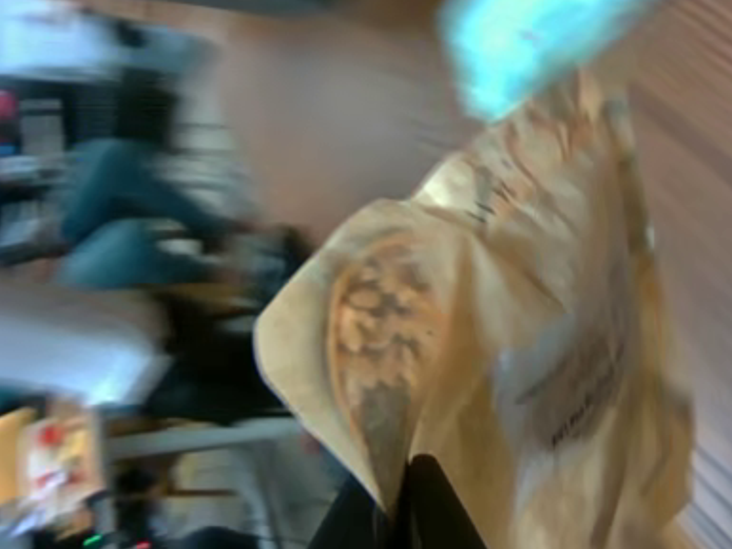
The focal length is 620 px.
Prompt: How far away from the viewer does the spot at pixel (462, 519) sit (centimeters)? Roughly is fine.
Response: It's roughly 7 cm from the lens.

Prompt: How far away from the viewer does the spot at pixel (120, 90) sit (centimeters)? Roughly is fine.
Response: It's roughly 297 cm from the lens.

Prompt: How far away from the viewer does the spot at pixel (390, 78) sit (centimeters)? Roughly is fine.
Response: It's roughly 48 cm from the lens.

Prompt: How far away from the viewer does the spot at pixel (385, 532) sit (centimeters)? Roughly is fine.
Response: It's roughly 7 cm from the lens.

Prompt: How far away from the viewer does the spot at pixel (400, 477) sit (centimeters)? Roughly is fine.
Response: It's roughly 9 cm from the lens.

